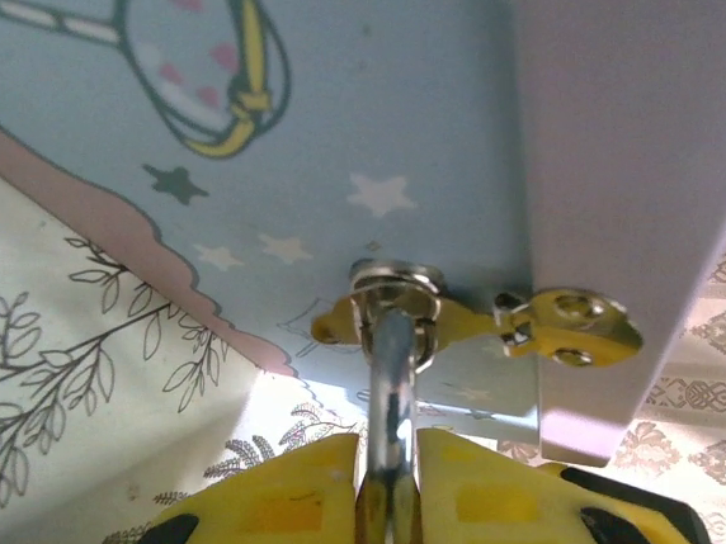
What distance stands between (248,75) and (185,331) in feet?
0.20

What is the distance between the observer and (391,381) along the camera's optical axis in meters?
0.06

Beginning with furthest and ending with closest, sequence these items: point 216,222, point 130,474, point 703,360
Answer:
1. point 703,360
2. point 130,474
3. point 216,222

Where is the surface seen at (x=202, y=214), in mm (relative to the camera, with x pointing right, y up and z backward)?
(-18, 6, -56)

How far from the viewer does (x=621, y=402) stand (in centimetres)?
7.7

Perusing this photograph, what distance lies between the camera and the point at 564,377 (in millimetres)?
72

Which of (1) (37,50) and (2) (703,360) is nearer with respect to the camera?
(1) (37,50)

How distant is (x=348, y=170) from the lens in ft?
0.15

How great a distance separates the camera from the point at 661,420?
0.54 m

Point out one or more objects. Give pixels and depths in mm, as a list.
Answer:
- padlock (391, 375): 64 mm
- gold hasp (406, 310): 63 mm

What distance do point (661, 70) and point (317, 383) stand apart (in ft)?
0.32

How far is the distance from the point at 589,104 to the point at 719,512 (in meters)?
0.67

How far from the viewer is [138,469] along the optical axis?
80mm

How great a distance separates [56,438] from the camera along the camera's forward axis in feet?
0.22

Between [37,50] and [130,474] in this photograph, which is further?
[130,474]

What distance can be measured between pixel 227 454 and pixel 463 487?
0.05m

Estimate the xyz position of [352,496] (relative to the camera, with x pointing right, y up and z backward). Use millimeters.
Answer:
(-1, -32, -70)

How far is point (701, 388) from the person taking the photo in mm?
526
